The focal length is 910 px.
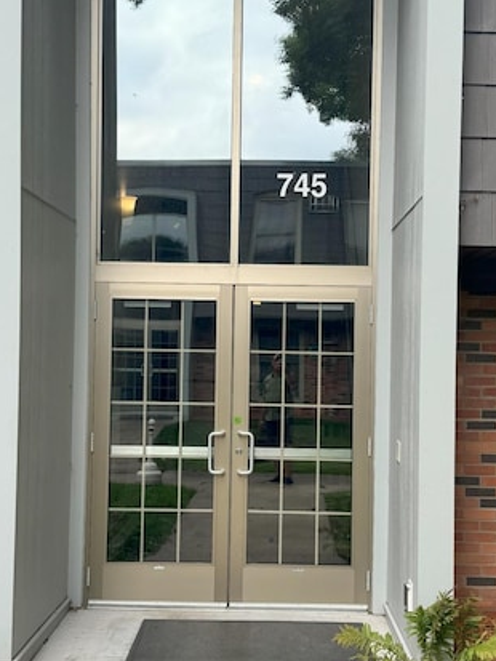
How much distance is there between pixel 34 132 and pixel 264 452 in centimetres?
241

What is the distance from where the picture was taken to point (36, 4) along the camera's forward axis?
4819 mm

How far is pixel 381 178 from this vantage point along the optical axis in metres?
5.86

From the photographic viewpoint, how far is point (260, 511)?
5808 mm

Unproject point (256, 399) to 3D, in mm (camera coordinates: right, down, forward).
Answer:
(59, 445, 5845)

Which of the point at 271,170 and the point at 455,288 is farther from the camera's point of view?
the point at 271,170

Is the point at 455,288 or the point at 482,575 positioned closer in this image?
the point at 455,288

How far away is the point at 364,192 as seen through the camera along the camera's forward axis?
5.91 m

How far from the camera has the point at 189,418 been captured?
5.85 metres

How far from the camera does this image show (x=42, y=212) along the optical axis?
16.5 feet

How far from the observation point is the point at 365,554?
228 inches

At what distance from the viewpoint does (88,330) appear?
5.84m

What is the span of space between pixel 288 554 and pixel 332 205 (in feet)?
7.46

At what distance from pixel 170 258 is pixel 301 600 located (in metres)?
2.36

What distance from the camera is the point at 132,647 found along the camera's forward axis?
5068 millimetres

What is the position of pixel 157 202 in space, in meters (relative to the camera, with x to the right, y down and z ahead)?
(-0.59, -0.83, 5.96)

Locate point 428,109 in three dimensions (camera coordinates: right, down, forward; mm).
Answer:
(903, -1105, 4547)

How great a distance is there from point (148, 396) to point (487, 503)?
2.25m

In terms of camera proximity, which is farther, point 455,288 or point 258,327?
point 258,327

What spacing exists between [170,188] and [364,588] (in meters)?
2.87

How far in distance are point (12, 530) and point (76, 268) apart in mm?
1919
